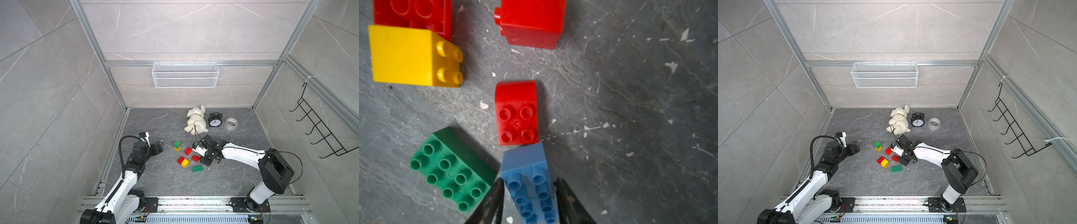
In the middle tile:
Q1. Tell me the sideways distance I'd have to cover to line up with the blue brick at <528, 180>. In mm, please.
A1. 3 left

